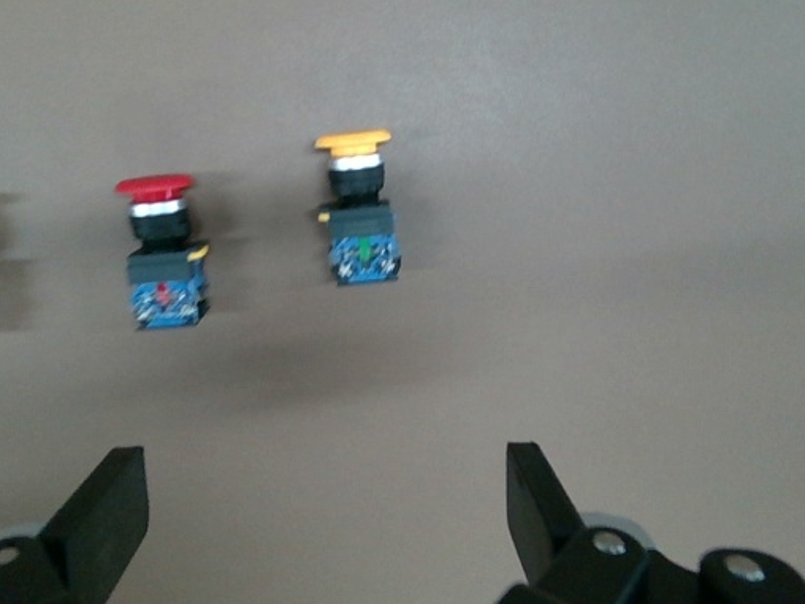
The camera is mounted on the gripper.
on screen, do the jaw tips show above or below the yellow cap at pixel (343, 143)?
Below
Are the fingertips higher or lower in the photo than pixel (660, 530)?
Higher
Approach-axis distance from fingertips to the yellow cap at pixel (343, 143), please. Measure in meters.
0.156 meters
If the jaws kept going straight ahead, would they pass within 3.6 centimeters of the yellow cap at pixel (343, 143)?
No
